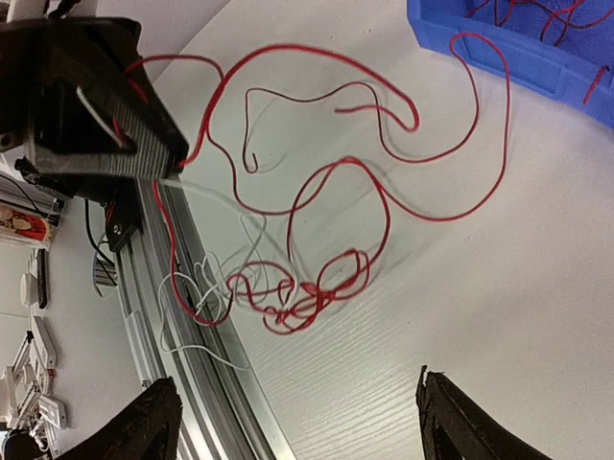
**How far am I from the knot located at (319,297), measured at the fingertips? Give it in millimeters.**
Approx. 145 millimeters

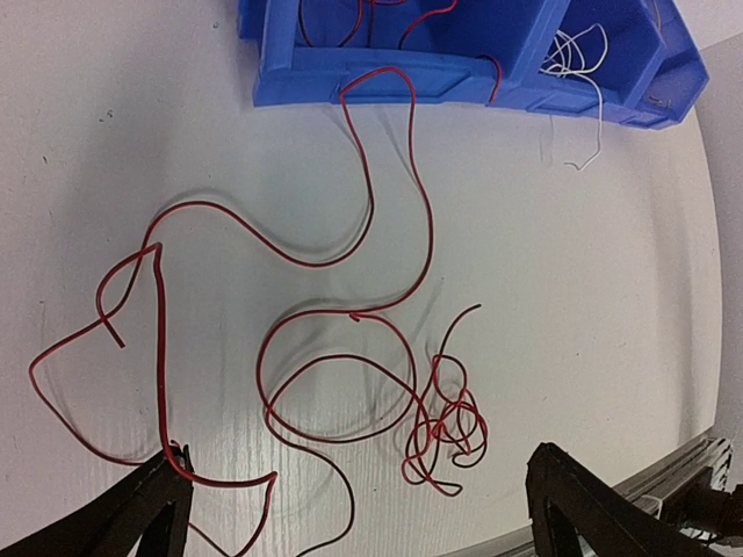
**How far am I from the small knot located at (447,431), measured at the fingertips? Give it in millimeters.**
Approx. 157 millimeters

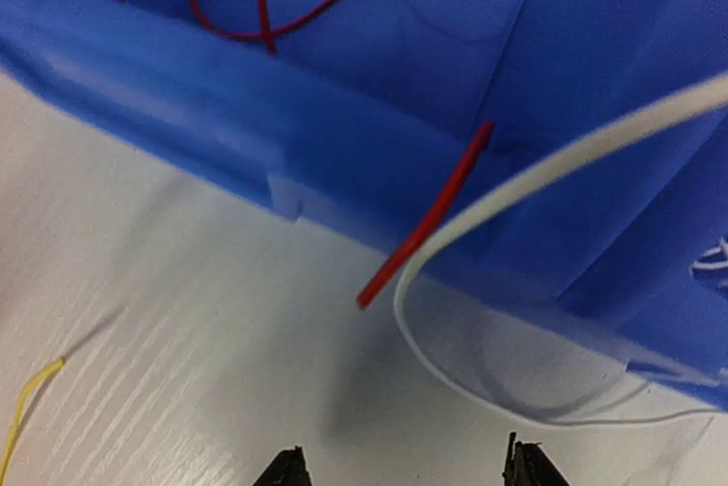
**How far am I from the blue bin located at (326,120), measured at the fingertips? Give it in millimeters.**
Approx. 77 millimeters

